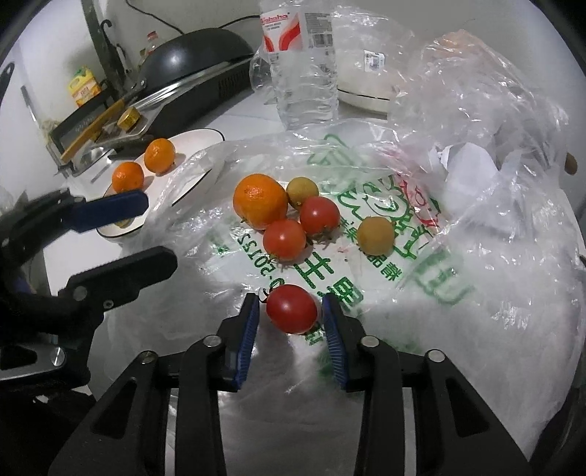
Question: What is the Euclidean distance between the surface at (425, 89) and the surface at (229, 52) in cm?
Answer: The surface at (229, 52) lies at a distance from the surface at (425, 89) of about 41.5 cm.

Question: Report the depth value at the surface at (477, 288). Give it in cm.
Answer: The surface at (477, 288) lies at roughly 10.5 cm from the camera.

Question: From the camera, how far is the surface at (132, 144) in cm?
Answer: The depth at the surface at (132, 144) is 32.0 cm.

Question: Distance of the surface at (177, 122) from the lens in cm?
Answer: Looking through the camera, the surface at (177, 122) is about 30.8 cm away.

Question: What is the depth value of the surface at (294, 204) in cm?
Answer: From the lens, the surface at (294, 204) is about 16.1 cm away.

